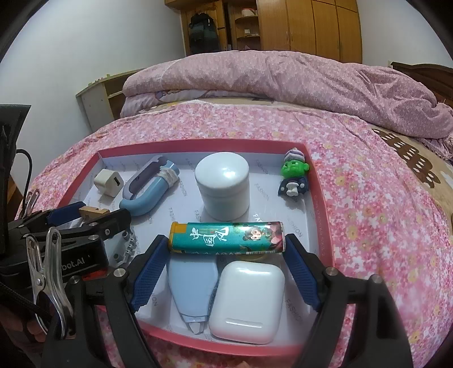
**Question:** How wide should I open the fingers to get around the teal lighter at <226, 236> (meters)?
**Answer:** For the teal lighter at <226, 236>, the width is 0.022 m.

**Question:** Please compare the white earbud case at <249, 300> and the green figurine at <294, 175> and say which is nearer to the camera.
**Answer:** Between the green figurine at <294, 175> and the white earbud case at <249, 300>, the nearer to the camera turns out to be the white earbud case.

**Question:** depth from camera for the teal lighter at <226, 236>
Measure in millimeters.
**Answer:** In this image, the depth of the teal lighter at <226, 236> is roughly 113 mm.

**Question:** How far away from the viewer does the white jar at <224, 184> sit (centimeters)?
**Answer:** The estimated depth of the white jar at <224, 184> from the camera is 11.8 cm.

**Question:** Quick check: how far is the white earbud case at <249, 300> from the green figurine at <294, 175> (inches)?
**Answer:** The actual distance between the white earbud case at <249, 300> and the green figurine at <294, 175> is close to 4.3 in.

